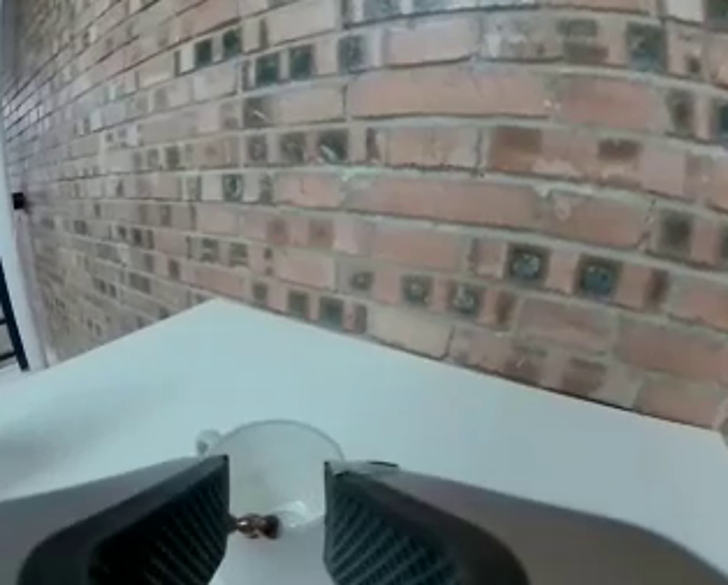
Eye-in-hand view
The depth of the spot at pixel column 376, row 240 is 482 mm.
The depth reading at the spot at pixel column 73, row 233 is 913 mm.
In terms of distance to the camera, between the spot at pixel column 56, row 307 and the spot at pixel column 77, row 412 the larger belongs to the spot at pixel column 56, row 307.
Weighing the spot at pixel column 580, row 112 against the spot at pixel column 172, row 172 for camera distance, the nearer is the spot at pixel column 580, row 112.
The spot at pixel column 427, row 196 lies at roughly 437 mm from the camera.
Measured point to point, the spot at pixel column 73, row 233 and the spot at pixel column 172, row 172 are 672 mm apart.
